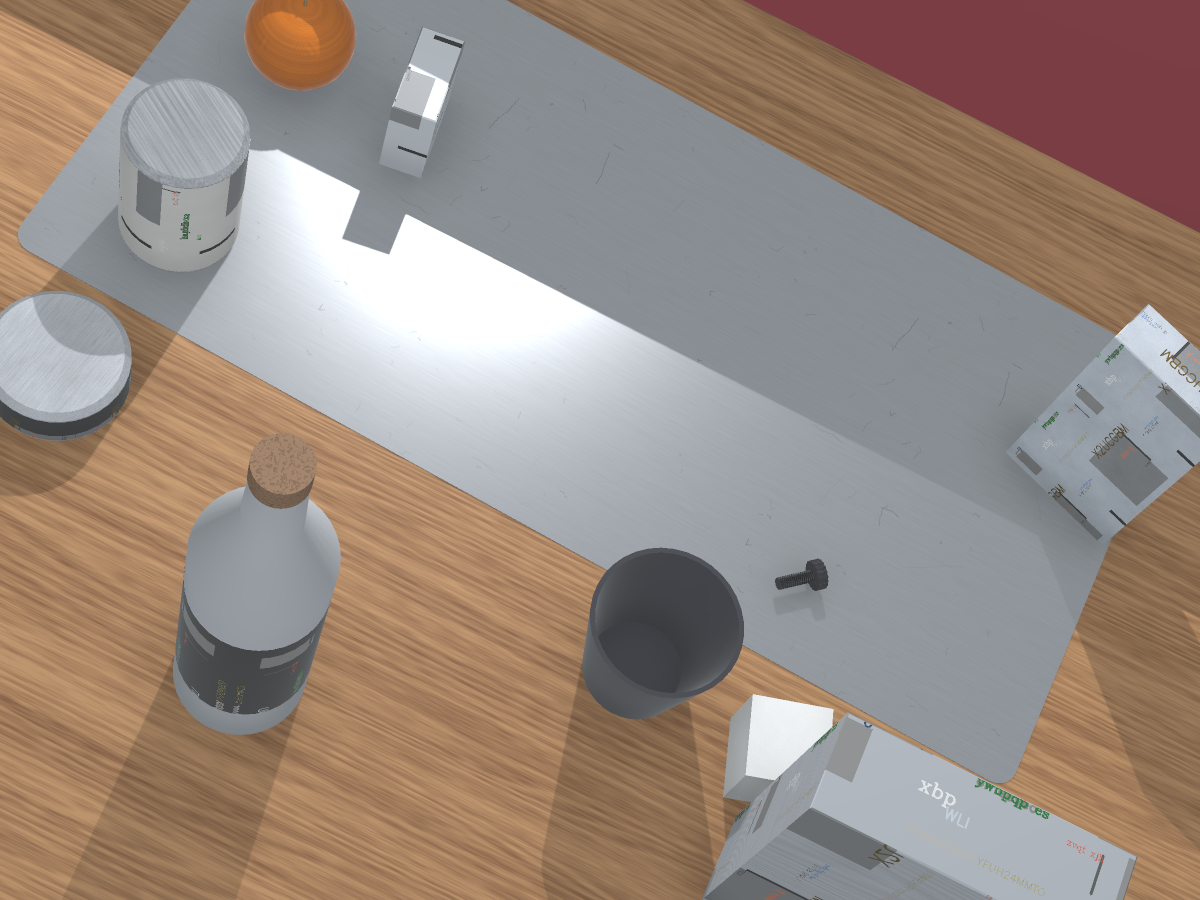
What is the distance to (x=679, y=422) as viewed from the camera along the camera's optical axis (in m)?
1.368

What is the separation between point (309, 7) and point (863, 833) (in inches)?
24.89

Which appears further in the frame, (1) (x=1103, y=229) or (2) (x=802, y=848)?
(1) (x=1103, y=229)

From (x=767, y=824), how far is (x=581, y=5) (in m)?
0.610

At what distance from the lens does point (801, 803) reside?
3.569 feet

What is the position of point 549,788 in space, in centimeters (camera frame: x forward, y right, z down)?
(125.4, -2.9, 19.6)

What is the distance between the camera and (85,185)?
134.6cm

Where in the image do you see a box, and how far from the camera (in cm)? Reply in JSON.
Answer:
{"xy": [421, 102], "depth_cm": 134.1}

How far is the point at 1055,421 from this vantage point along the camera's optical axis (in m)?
1.351

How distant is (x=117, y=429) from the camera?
1286 millimetres

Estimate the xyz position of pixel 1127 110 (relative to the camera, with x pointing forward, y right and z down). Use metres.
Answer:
(1.734, 0.422, -0.272)

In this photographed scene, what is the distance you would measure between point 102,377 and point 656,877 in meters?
0.432

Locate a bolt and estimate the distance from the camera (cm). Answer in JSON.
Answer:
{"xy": [808, 576], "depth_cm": 132.9}

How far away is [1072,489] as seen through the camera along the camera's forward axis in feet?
4.535

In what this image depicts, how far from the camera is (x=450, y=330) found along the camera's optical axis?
1.360 m

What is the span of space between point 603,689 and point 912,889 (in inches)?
9.20

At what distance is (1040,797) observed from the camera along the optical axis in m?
1.318

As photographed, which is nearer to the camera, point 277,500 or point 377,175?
point 277,500

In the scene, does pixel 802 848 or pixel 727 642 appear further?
pixel 727 642
